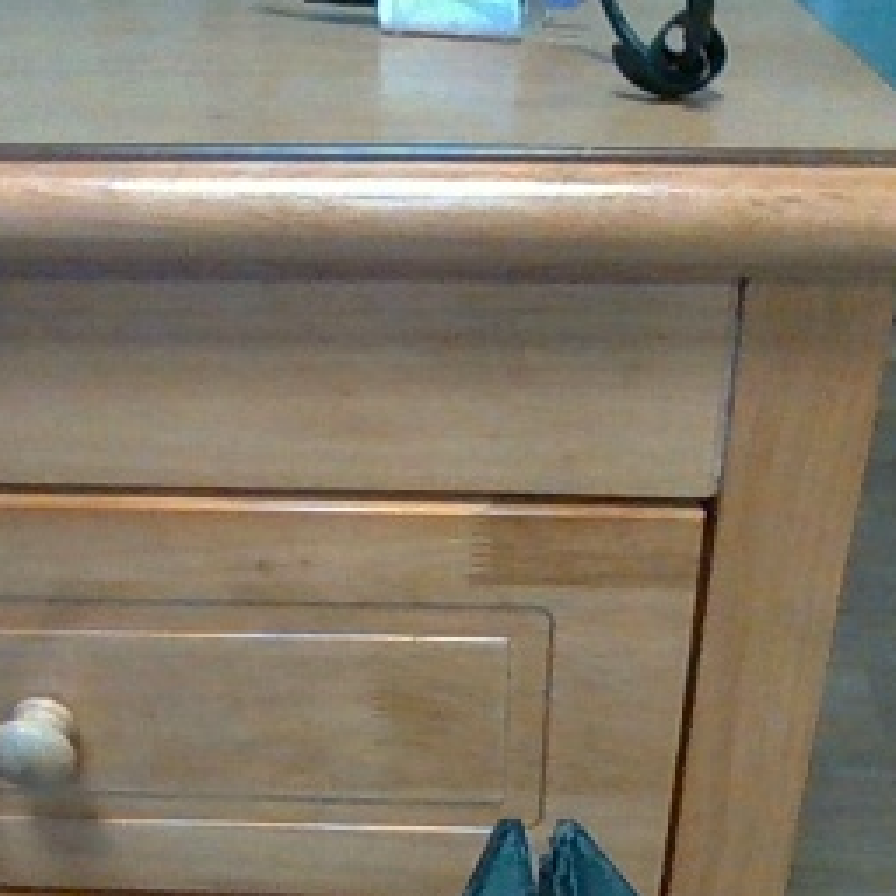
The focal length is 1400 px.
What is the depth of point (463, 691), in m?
0.397
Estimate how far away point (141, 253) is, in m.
0.324
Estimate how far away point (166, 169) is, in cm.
31.7
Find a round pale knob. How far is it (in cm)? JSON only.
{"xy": [33, 750], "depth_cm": 39.0}
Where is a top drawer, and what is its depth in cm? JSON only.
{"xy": [376, 386], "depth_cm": 35.0}
